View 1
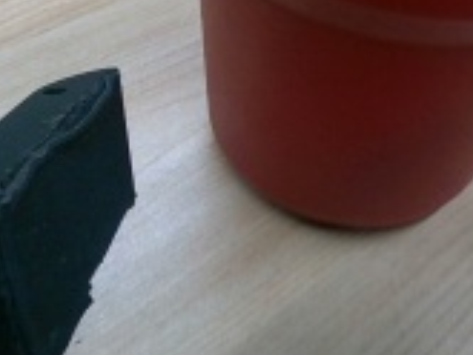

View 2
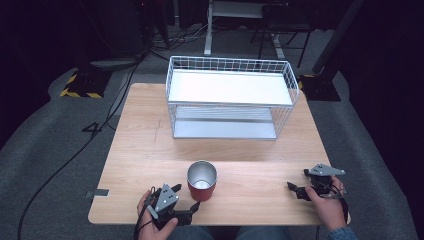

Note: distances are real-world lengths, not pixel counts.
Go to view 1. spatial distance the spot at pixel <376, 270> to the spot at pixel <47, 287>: 78 millimeters.
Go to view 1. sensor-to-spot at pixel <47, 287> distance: 82 millimeters.
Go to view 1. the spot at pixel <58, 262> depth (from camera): 85 millimeters.
